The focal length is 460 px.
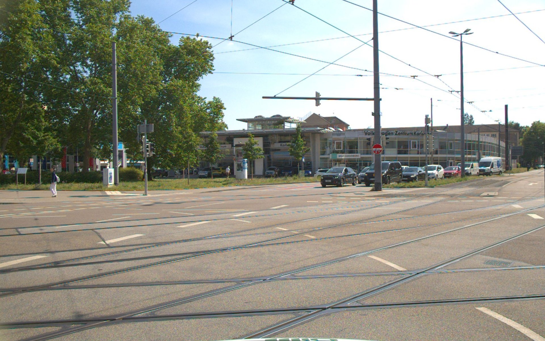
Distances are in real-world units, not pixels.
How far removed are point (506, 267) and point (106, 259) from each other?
21.8ft

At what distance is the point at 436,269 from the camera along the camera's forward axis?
274 inches

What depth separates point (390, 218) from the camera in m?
13.8

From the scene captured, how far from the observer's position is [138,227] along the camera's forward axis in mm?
12420

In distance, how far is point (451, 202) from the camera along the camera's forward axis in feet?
63.2

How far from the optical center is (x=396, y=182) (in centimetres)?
3306

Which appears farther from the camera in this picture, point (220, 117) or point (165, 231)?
point (220, 117)

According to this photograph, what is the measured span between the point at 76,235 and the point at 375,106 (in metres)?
20.6

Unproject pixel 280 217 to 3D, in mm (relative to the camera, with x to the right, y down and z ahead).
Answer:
(114, 1479, 14268)

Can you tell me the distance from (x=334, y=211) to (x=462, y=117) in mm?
35166

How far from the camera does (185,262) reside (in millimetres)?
7751

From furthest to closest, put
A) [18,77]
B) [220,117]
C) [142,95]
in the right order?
1. [220,117]
2. [142,95]
3. [18,77]

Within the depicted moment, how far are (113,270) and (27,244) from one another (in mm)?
3785

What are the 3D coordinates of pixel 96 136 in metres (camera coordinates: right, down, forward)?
(-19.27, -3.21, 49.00)

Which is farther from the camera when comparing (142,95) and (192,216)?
(142,95)

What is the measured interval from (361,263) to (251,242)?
292 cm

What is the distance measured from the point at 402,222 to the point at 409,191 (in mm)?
15041

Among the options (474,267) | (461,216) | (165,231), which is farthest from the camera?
(461,216)

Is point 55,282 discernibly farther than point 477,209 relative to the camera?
No

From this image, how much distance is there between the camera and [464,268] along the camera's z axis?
7.02 metres

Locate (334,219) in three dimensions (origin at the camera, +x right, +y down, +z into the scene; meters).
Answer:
(1.73, 1.47, 13.72)

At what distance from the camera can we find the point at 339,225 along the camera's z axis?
40.2ft

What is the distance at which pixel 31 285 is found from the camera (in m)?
6.31
